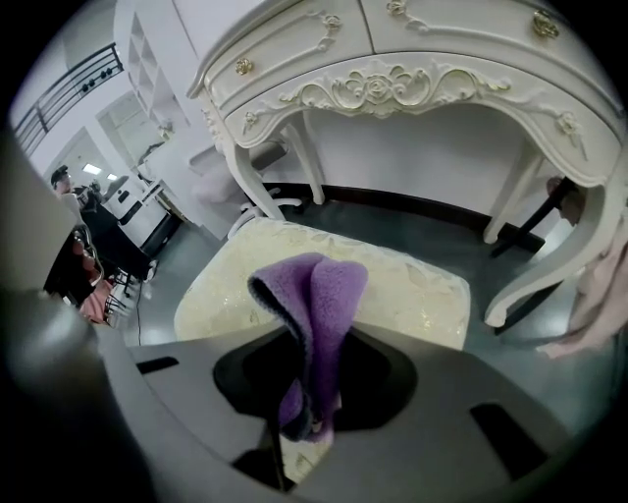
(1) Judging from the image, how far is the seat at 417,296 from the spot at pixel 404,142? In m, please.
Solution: Around 0.633m
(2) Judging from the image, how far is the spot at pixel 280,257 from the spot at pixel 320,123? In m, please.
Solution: Around 0.703m
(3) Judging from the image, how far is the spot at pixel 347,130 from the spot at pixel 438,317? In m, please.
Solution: Around 0.720m
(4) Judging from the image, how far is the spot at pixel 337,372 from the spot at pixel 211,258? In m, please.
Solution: Around 1.182m
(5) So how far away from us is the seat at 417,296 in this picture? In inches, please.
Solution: Around 4.3in
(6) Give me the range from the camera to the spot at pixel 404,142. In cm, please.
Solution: Around 46.5cm
